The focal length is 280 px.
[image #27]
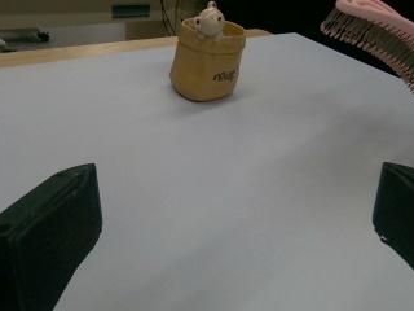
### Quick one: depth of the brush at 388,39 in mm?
229 mm

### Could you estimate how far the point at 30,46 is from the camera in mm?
1741 mm

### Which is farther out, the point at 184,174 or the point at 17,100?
the point at 17,100

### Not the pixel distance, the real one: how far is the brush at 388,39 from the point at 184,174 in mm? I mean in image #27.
203 mm

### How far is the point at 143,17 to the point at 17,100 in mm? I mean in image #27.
1424 mm

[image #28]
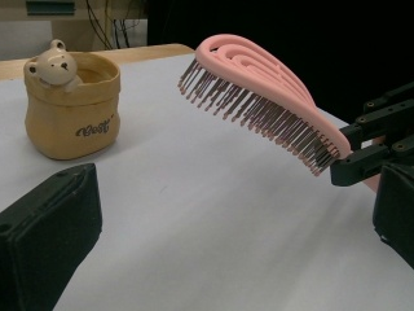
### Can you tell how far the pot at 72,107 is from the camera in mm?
232 mm

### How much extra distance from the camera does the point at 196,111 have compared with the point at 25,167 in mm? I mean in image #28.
146 mm

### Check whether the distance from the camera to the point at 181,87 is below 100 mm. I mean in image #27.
no

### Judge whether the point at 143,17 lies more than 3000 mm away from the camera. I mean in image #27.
no

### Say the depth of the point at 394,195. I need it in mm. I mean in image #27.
81 mm

